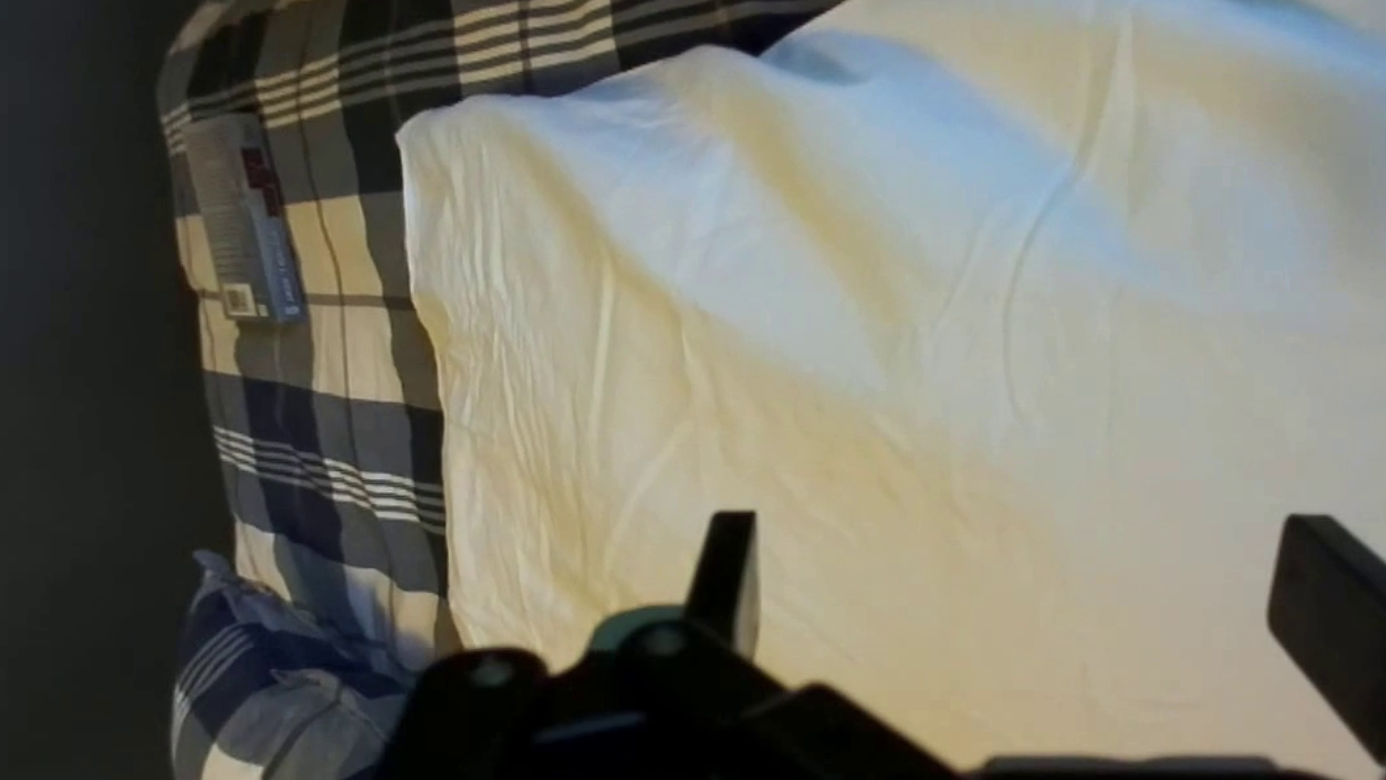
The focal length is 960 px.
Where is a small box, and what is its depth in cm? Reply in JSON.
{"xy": [244, 220], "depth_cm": 84.4}
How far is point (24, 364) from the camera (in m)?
1.848
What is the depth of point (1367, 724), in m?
0.132
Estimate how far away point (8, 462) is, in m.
1.848
